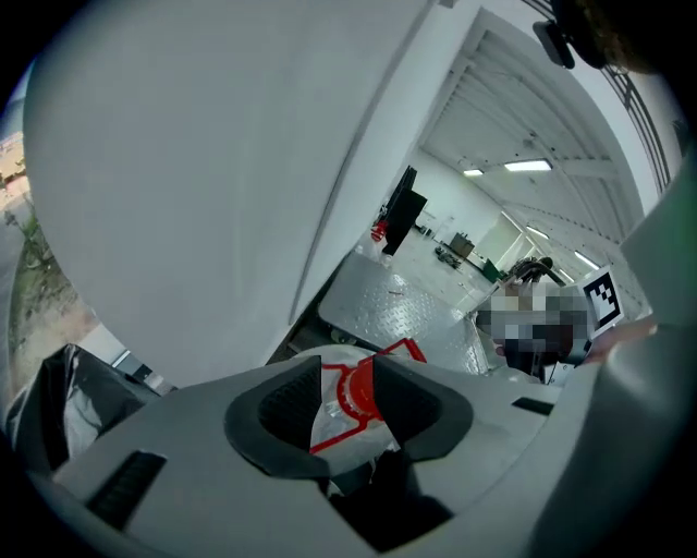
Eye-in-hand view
For this image, determine the depth of the surface at (338, 195).
Approx. 32.7 centimeters.
Range to the surface at (315, 227)?
Approx. 33.6 centimeters.
How far away does the surface at (451, 283) sit from the point where this was shot?
Approx. 301.3 centimeters.
What is the distance between the camera and the surface at (204, 197)?
Approx. 8.4 centimeters.
between the surface at (224, 219) and the surface at (448, 240) which is further from camera
The surface at (448, 240).
How far is the surface at (448, 240) located from the surface at (224, 219)?
Approx. 706.6 centimeters.
Find the depth of the surface at (297, 352).
Approx. 63.2 centimeters.
